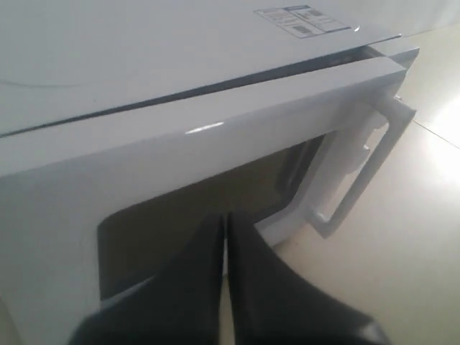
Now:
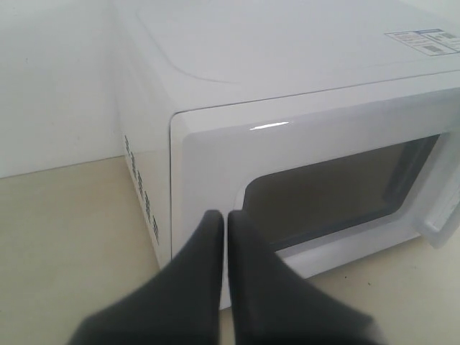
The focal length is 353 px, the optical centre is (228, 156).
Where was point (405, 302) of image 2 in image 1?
hidden
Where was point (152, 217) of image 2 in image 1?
out of view
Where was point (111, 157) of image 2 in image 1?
out of view
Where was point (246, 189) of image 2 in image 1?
[97, 230]
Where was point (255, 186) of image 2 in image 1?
[110, 223]
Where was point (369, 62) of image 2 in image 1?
[237, 48]
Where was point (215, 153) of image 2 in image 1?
[32, 201]
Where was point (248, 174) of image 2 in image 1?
[94, 213]
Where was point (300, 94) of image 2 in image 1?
[154, 99]
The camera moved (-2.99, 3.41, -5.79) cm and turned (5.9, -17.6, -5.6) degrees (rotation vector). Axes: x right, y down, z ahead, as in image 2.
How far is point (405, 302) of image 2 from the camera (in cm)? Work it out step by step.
Same point in image 1: hidden, so can't triangulate
Depth: about 43.8 cm
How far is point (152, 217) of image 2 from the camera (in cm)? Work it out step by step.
Same point in image 1: out of view, so can't triangulate
Depth: about 40.3 cm
